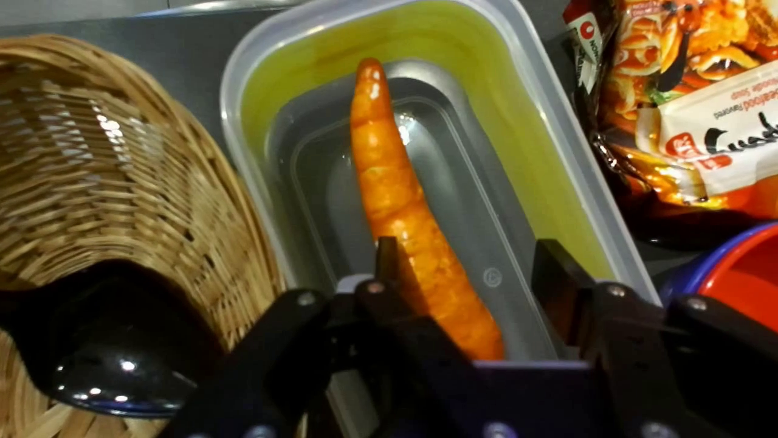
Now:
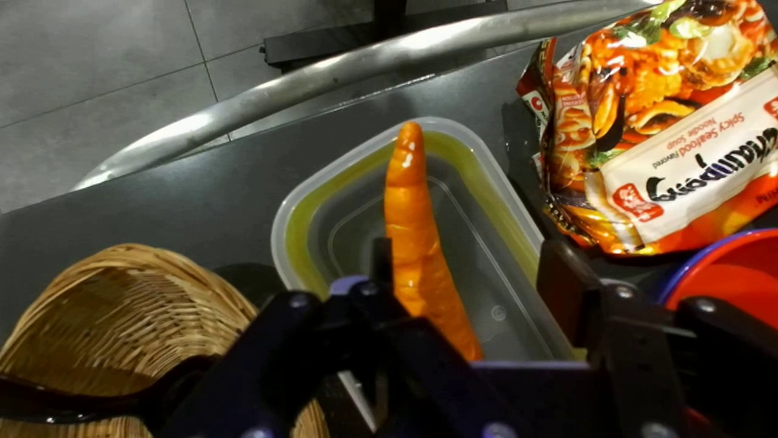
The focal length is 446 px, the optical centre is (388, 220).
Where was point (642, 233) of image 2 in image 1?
[707, 182]
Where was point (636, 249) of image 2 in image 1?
[697, 202]
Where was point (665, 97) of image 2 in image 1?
[731, 43]
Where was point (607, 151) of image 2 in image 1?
[664, 92]
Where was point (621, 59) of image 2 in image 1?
out of view
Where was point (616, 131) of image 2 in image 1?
[675, 71]
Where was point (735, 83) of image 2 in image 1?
out of view
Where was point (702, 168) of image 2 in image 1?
[766, 127]
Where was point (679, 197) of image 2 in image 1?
[745, 151]
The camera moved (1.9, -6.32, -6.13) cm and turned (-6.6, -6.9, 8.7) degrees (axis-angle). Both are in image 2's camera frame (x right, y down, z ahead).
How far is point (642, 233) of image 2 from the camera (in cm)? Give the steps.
In image 1: (707, 182)
Lens distortion: small
Without the rotation = (707, 182) rotated by (6.6, 6.9, -8.7) degrees = (790, 64)
Shift in y = 64 - 233 = -169 px
Pixels from centre = 64 - 220 = -156 px
Depth = (focal length × move down - pixels from centre × move ahead) / shift = (446 × (-6.32) - (-156) × (-6.13)) / (-169) = (-2818.72 - 956.28) / (-169) = -3775 / (-169) = 22.3 cm
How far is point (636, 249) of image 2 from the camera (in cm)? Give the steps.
In image 1: (697, 202)
Lens distortion: small
Without the rotation = (697, 202) rotated by (6.6, 6.9, -8.7) degrees = (780, 89)
Shift in y = 89 - 249 = -160 px
Pixels from centre = 89 - 220 = -131 px
Depth = (focal length × move down - pixels from centre × move ahead) / shift = (446 × (-6.32) - (-131) × (-6.13)) / (-160) = (-2818.72 - 803.03) / (-160) = -3621.75 / (-160) = 22.6 cm
